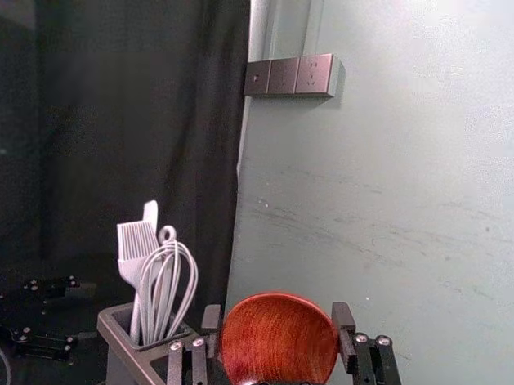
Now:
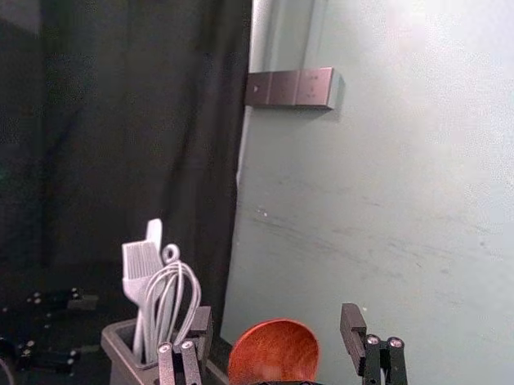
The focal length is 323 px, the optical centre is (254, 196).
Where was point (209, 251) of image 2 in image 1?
[210, 243]
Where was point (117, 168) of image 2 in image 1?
[116, 160]
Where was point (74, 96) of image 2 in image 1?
[71, 87]
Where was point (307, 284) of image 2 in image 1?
[310, 274]
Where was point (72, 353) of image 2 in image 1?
[69, 340]
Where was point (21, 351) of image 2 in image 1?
[17, 338]
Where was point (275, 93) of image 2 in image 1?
[275, 82]
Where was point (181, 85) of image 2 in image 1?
[179, 75]
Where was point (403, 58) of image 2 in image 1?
[404, 42]
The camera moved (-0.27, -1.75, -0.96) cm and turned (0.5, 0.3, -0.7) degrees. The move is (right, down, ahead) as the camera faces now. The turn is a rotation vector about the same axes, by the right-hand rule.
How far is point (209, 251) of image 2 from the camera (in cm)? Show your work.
In image 1: (210, 243)
Lens distortion: small
With the camera's turn undone = (210, 243) rotated by (-0.5, -0.3, 0.7) degrees = (208, 245)
Shift in y = 245 - 251 = -6 px, too small to triangulate
Estimated depth ≈ 95.8 cm
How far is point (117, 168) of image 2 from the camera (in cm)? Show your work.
In image 1: (116, 160)
Lens distortion: small
With the camera's turn undone = (116, 160) rotated by (-0.5, -0.3, 0.7) degrees = (115, 161)
Shift in y = 161 - 168 = -7 px, too small to triangulate
Estimated depth ≈ 79.9 cm
